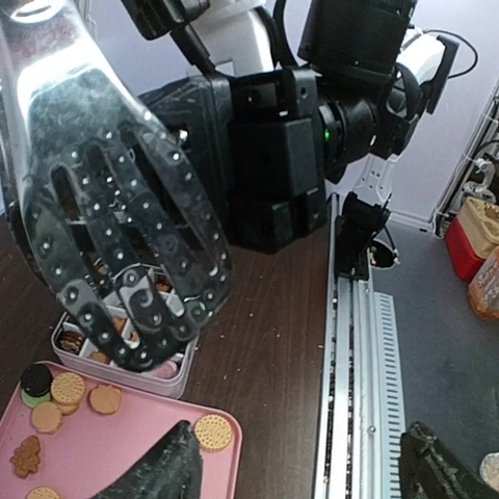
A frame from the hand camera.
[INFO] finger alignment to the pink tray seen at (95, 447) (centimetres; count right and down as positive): -24.4, 25.3
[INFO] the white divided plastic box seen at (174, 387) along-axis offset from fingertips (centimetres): 22.5
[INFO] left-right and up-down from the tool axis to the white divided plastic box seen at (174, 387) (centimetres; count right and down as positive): -15.2, 21.2
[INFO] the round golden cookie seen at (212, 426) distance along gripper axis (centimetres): 20.5
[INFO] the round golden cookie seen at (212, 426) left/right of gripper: left
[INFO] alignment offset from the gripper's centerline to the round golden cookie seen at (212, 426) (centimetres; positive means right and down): -10.7, 25.8
